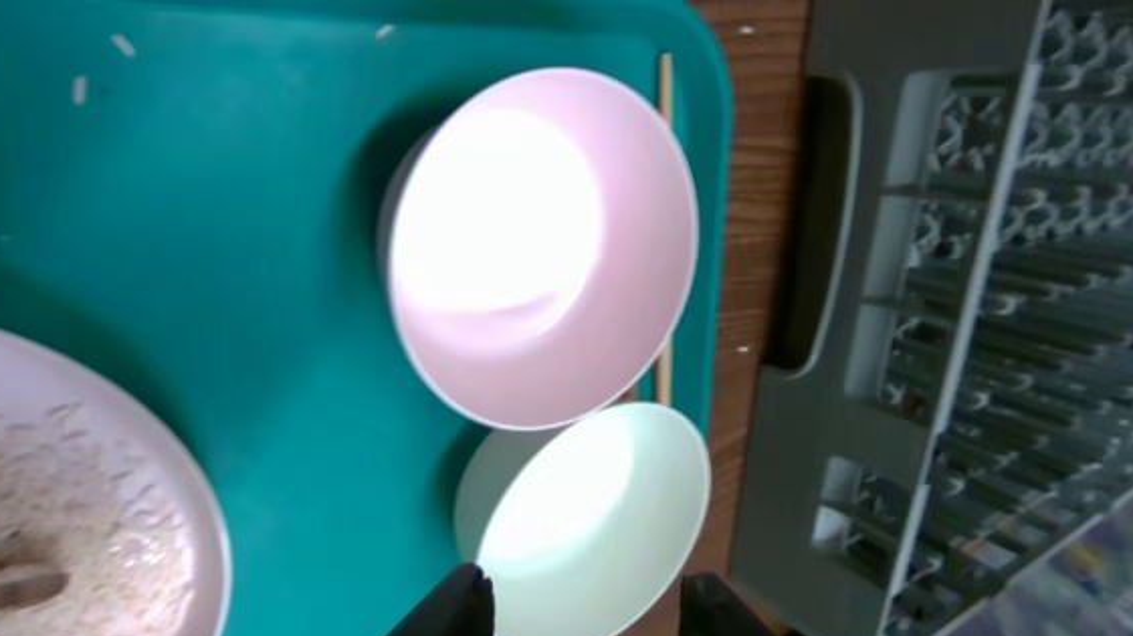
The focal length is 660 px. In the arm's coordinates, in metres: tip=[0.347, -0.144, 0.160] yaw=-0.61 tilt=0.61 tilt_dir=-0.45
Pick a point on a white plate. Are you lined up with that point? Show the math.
White plate: at (9, 380)
Spot straight below the gripper: (309, 315)
Gap right in the image ≈ -0.080 m
Gap up in the image ≈ -0.004 m
Image right, in the arm's axes = (cos(yaw), sin(yaw)) = (cos(-0.61), sin(-0.61)) = (0.820, -0.573)
Image up, in the arm's axes = (-sin(yaw), cos(yaw)) = (0.573, 0.820)
Move = gap right * image right + gap up * image up = -0.080 * (0.820, -0.573) + (-0.004) * (0.573, 0.820) = (-0.068, 0.043) m
Target = tip + move = (0.347, -0.144) + (-0.068, 0.043) = (0.279, -0.101) m
Distance to move = sqrt((-0.068)^2 + 0.043^2) = 0.080 m
Lined up (within 0.02 m)? 0.080 >= 0.02, so no
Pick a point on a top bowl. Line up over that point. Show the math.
Top bowl: at (538, 239)
Spot straight below the gripper: (309, 315)
Gap right in the image ≈ 0.088 m
Gap up in the image ≈ 0.019 m
Image right, in the arm's axes = (cos(yaw), sin(yaw)) = (cos(-0.61), sin(-0.61)) = (0.820, -0.573)
Image up, in the arm's axes = (-sin(yaw), cos(yaw)) = (0.573, 0.820)
Move = gap right * image right + gap up * image up = 0.088 * (0.820, -0.573) + 0.019 * (0.573, 0.820) = (0.083, -0.035) m
Target = tip + move = (0.347, -0.144) + (0.083, -0.035) = (0.430, -0.179) m
Distance to move = sqrt(0.083^2 + (-0.035)^2) = 0.090 m
Lined up before the move (within 0.02 m)? 0.090 >= 0.02, so no
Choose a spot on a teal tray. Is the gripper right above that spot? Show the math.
Teal tray: at (162, 210)
Spot straight below the gripper: (309, 315)
Gap right in the image ≈ -0.036 m
Gap up in the image ≈ 0.038 m
Image right, in the arm's axes = (cos(yaw), sin(yaw)) = (cos(-0.61), sin(-0.61)) = (0.820, -0.573)
Image up, in the arm's axes = (-sin(yaw), cos(yaw)) = (0.573, 0.820)
Move = gap right * image right + gap up * image up = -0.036 * (0.820, -0.573) + 0.038 * (0.573, 0.820) = (-0.008, 0.052) m
Target = tip + move = (0.347, -0.144) + (-0.008, 0.052) = (0.339, -0.092) m
Distance to move = sqrt((-0.008)^2 + 0.052^2) = 0.053 m
Lined up (within 0.02 m)? 0.053 >= 0.02, so no
